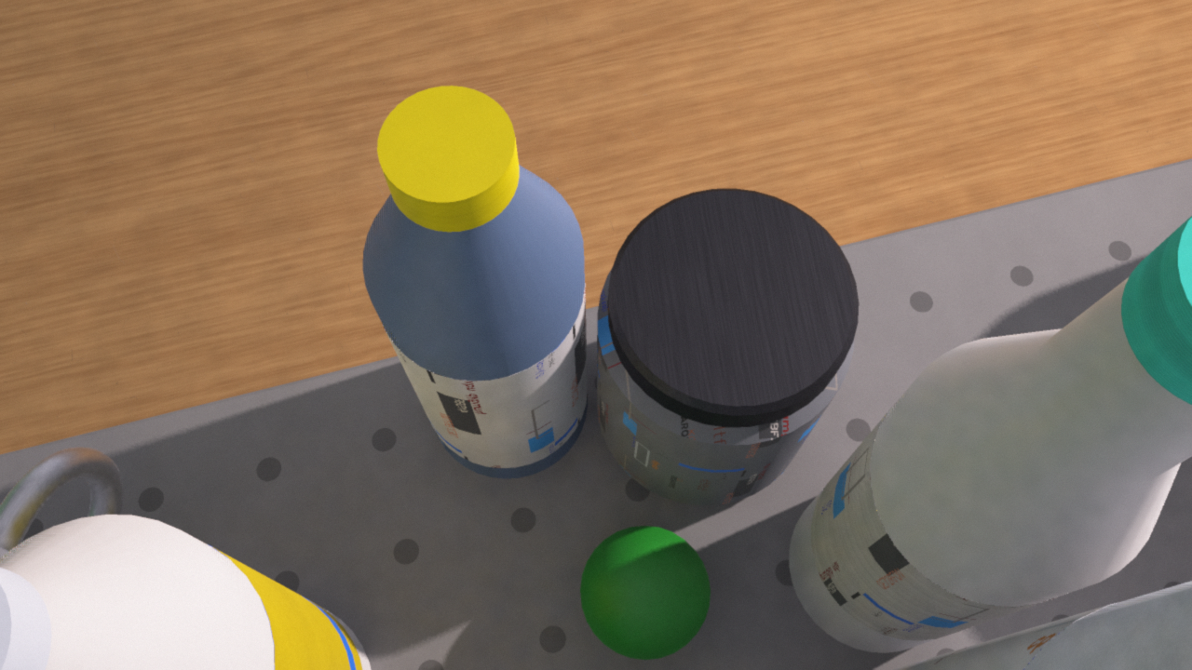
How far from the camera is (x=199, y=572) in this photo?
0.22 metres

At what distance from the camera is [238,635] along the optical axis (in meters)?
0.22

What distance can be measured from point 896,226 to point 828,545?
1.06 metres

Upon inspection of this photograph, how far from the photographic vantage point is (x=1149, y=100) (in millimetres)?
1367

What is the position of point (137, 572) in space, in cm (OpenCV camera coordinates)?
(-9.4, 4.9, 20.6)

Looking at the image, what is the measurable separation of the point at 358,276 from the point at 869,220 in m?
0.65

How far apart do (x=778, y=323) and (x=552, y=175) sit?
1.06 meters

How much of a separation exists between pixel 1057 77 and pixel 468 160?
1.37 metres

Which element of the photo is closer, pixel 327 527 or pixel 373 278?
pixel 373 278

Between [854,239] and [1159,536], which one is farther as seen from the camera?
[854,239]

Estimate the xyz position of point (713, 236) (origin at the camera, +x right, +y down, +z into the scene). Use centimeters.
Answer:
(3.4, -2.9, 29.3)

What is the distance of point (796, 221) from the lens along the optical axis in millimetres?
295

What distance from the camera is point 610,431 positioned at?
346 mm

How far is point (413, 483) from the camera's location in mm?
368

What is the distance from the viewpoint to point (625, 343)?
0.28 meters

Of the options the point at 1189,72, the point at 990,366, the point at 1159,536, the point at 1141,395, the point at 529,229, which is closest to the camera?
the point at 1141,395

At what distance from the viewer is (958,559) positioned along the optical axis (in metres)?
0.22
